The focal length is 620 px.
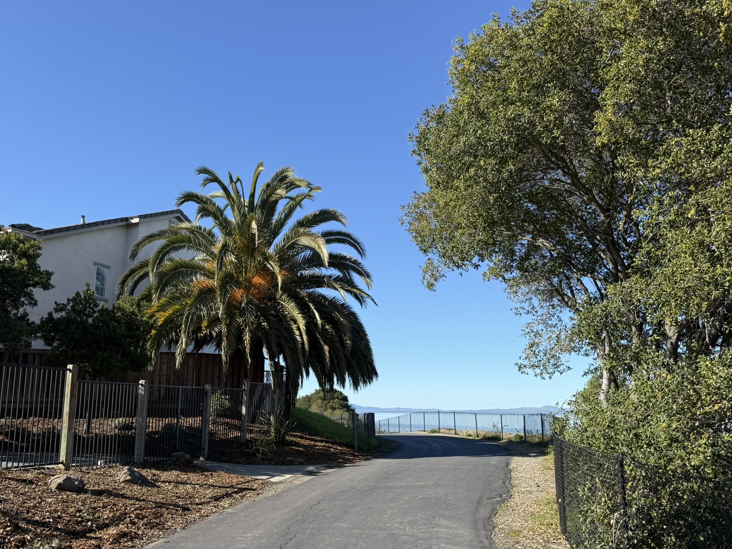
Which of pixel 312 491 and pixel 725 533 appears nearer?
pixel 725 533

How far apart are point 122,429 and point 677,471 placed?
443 inches

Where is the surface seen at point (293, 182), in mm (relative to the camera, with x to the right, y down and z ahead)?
(-2380, -3017, 20331)

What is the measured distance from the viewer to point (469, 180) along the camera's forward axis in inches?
519

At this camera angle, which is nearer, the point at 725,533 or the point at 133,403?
the point at 725,533

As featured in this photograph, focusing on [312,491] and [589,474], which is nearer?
[589,474]

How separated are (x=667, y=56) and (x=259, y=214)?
1299 centimetres

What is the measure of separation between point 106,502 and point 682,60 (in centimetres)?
1200

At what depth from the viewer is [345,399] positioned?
38.8 meters

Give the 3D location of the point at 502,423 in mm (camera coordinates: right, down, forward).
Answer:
(8281, 9078, 37451)

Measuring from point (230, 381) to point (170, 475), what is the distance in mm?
11822

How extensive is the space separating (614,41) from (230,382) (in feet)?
60.8

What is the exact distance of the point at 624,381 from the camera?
36.9ft

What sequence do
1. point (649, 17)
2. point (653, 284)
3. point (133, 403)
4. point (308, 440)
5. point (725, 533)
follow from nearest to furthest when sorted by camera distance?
point (725, 533) → point (653, 284) → point (649, 17) → point (133, 403) → point (308, 440)

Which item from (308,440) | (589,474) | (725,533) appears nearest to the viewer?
(725,533)

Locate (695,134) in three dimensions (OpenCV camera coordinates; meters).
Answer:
(4.53, -1.92, 8.73)

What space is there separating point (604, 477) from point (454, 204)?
8.35 meters

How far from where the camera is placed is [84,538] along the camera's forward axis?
302 inches

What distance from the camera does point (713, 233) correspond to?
25.2ft

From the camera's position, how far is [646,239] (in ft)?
37.7

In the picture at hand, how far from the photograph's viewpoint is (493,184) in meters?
13.0

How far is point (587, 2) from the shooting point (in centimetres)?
1290

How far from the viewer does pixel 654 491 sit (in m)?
6.02
